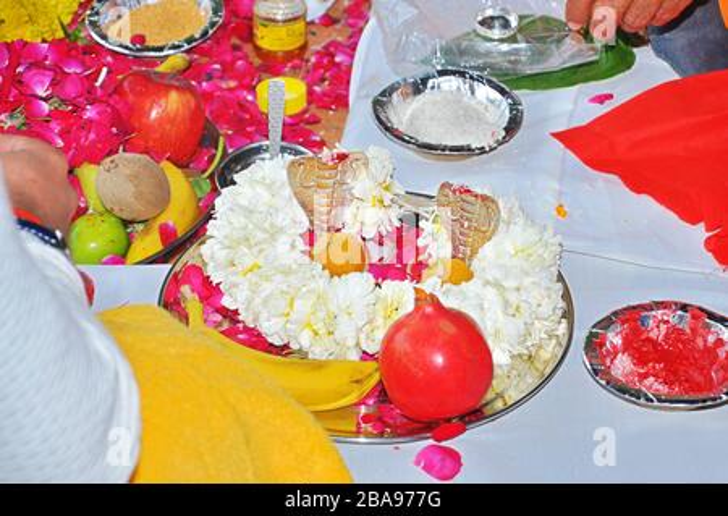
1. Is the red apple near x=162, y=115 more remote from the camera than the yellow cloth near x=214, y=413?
yes
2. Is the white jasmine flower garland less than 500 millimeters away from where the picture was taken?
no
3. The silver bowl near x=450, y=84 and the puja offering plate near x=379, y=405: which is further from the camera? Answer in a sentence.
Between the silver bowl near x=450, y=84 and the puja offering plate near x=379, y=405, the object deeper in the scene is the silver bowl.
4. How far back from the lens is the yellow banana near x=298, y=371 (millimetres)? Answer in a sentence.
Along the camera's viewing axis, the yellow banana near x=298, y=371 is 1108 millimeters out.
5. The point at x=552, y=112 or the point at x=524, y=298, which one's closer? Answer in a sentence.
Comparing the point at x=524, y=298 with the point at x=552, y=112, the nearer to the camera is the point at x=524, y=298.
